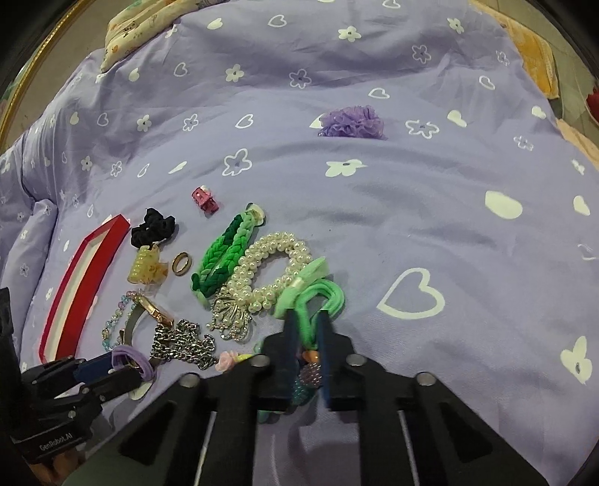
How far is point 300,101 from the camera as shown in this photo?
0.332 m

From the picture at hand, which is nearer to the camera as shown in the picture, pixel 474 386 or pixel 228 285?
pixel 474 386

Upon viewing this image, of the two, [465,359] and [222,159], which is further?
[222,159]

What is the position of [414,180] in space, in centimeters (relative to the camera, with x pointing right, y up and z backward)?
(9.4, 6.5, -17.3)

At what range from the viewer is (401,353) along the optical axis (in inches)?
3.78

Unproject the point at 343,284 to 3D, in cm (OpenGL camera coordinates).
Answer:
(2.4, -1.7, -13.9)

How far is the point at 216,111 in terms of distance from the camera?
1.226ft

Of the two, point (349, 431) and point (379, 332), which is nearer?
point (349, 431)

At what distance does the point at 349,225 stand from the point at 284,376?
119 millimetres

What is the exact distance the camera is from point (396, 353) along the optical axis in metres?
0.097

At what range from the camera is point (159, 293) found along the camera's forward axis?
185mm

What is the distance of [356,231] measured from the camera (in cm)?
16.1

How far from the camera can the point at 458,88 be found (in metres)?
0.264

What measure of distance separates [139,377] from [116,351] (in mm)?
30

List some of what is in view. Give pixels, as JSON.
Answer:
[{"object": "light green hair tie", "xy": [318, 295]}, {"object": "pearl bracelet", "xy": [273, 269]}]

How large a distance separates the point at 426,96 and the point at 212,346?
468 mm

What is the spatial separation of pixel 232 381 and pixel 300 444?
0.183 feet

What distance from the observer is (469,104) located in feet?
0.870
